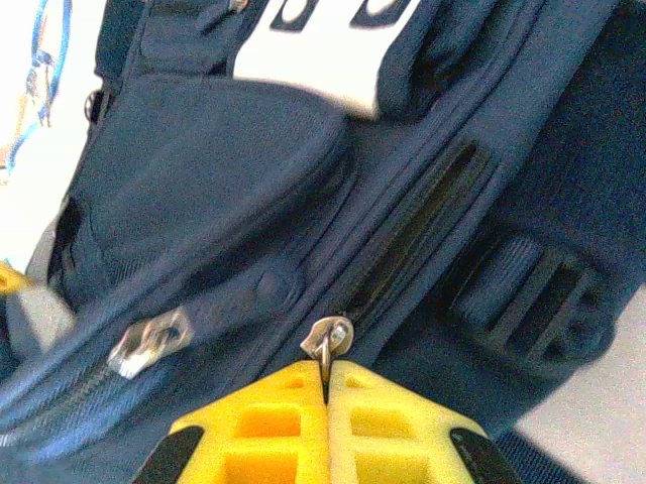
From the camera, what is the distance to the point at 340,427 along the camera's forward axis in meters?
0.06

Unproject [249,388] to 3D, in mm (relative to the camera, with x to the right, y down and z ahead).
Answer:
(-14, 29, 78)

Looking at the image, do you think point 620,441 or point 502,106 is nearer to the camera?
point 502,106

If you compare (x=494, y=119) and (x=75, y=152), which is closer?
(x=494, y=119)

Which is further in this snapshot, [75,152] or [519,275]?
[75,152]

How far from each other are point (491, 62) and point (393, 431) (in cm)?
10.0

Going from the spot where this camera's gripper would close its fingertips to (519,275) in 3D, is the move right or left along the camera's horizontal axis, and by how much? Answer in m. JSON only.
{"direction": "right", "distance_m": 0.057}

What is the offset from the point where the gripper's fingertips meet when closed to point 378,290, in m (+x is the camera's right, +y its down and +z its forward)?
(0.014, -0.021, 0.013)

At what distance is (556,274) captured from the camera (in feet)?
0.38

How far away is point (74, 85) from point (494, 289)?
569 millimetres

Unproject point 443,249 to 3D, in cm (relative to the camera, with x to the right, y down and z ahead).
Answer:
(3.3, 0.2, 10.8)

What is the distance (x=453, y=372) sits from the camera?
4.92 inches

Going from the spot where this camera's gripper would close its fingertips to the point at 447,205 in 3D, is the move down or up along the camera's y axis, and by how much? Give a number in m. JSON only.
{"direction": "up", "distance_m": 0.044}

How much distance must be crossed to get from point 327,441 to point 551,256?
3.62 inches

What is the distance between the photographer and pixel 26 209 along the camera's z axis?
54.6cm

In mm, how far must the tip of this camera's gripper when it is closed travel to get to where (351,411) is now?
25

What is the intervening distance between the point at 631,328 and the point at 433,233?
0.10 meters

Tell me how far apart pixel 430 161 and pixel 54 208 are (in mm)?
522

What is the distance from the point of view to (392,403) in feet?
0.23

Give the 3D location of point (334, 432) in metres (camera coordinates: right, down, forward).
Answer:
(0.002, 0.030, 0.063)

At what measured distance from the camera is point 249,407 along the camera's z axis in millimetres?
71

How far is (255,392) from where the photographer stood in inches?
2.97

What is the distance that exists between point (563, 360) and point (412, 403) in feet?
0.24

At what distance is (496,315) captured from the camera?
0.12 meters

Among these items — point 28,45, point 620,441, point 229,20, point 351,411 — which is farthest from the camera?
point 28,45

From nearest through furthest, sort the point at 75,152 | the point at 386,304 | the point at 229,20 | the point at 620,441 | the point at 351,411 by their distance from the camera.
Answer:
the point at 351,411 < the point at 386,304 < the point at 620,441 < the point at 229,20 < the point at 75,152

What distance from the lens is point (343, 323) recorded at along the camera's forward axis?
9.7 cm
